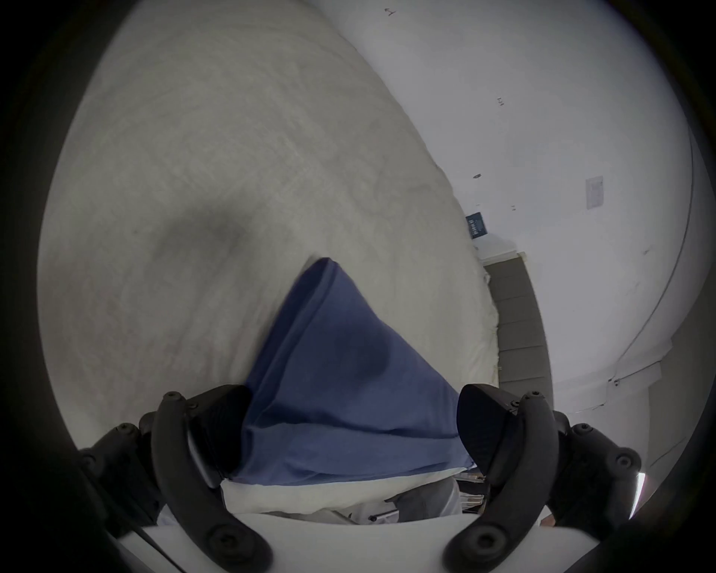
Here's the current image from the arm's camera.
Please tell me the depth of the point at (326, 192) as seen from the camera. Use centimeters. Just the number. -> 15.8
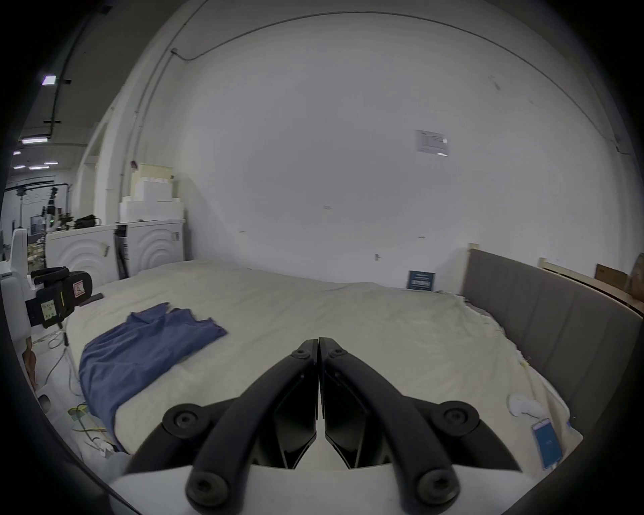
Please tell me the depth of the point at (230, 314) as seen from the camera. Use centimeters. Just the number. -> 64.5
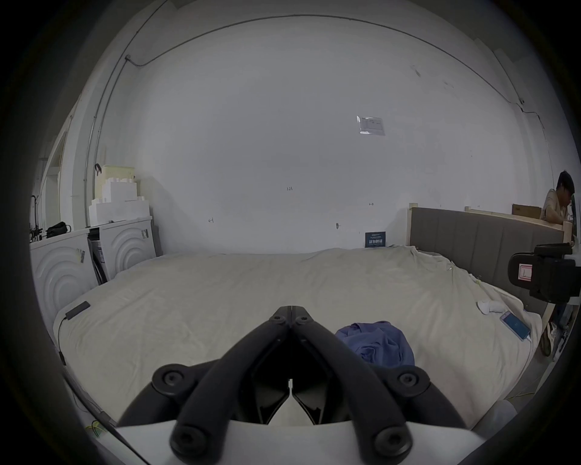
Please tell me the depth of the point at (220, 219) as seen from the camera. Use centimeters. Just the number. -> 126.7
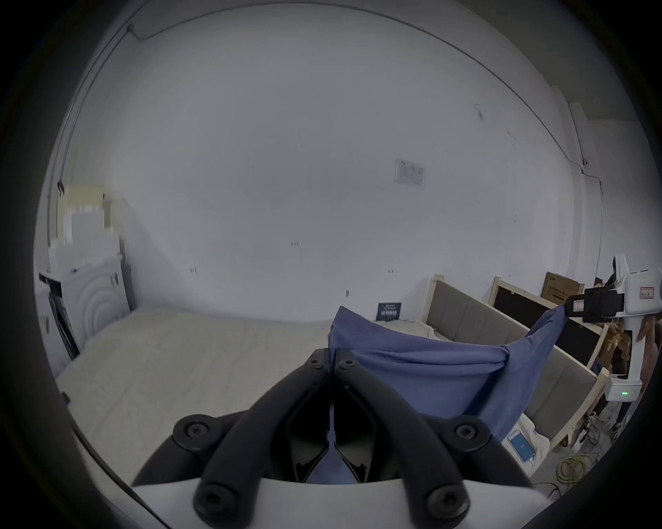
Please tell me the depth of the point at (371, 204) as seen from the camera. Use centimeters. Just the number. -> 109.3
